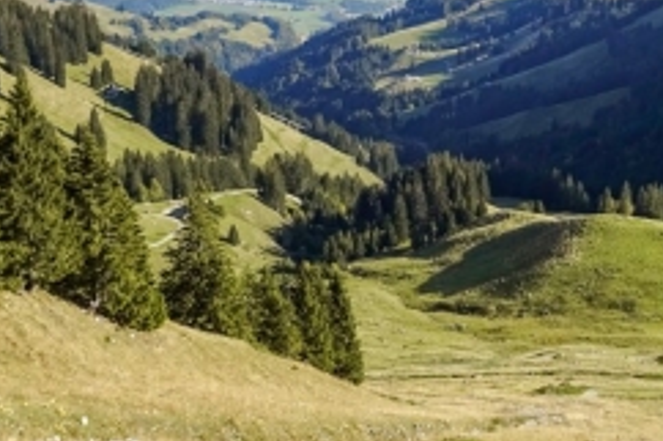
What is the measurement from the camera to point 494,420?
46345mm

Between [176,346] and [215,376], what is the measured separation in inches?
134

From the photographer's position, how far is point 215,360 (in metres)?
50.4

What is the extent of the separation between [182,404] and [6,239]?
45.4 feet

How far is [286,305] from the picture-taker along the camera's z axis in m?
71.2

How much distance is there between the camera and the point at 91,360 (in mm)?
41955

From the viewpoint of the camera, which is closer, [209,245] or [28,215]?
[28,215]

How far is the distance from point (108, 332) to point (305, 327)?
1047 inches

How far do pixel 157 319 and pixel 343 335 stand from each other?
2492 cm

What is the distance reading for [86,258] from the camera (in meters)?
50.5

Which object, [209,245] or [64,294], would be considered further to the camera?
[209,245]

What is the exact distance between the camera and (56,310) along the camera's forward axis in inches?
1826

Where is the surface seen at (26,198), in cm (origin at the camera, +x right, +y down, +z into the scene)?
(-1423, -107, 4575)

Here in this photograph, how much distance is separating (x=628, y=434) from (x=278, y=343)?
31301mm

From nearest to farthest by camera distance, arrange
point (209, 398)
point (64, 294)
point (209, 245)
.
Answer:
point (209, 398) → point (64, 294) → point (209, 245)

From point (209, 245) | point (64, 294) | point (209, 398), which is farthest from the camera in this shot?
point (209, 245)

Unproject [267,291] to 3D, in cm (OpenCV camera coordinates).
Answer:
(-465, 537, 7147)

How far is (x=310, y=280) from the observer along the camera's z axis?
248 feet

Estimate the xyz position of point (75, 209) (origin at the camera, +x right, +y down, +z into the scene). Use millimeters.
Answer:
(-13659, -632, 52157)

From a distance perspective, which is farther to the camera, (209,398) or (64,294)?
(64,294)

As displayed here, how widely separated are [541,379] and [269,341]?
21963 millimetres

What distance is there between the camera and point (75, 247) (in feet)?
162

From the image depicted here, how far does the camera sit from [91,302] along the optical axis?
168 feet
